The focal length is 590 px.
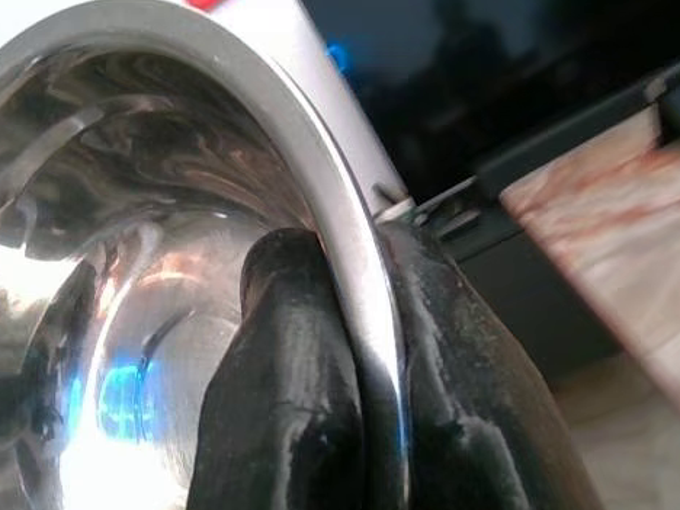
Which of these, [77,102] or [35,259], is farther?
[35,259]

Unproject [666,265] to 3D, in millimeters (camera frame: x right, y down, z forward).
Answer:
(237, 8, 433)

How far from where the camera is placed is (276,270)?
0.07m

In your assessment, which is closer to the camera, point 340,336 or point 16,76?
point 340,336

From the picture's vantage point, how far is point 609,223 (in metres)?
0.54

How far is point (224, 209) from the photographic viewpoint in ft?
0.44

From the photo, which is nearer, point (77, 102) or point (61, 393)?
point (77, 102)

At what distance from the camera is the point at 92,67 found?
110mm

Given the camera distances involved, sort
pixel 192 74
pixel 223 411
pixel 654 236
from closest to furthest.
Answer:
1. pixel 223 411
2. pixel 192 74
3. pixel 654 236

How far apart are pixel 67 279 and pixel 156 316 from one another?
0.03 meters

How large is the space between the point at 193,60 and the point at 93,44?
0.095 ft

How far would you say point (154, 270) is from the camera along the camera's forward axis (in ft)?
0.48

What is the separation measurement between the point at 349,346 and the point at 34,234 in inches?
4.53

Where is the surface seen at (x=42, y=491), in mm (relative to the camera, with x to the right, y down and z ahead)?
(-77, 61, 144)

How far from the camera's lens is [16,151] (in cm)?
13.4

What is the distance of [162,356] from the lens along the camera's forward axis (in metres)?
0.14

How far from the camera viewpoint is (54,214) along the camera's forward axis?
144 millimetres

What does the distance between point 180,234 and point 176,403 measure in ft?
0.14

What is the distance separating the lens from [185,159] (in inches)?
5.04

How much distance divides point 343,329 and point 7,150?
0.11 m

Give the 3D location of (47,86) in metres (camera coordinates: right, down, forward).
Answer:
(-0.061, -0.035, 0.119)

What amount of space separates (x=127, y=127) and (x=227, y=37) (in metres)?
0.06

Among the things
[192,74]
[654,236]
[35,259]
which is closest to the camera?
[192,74]
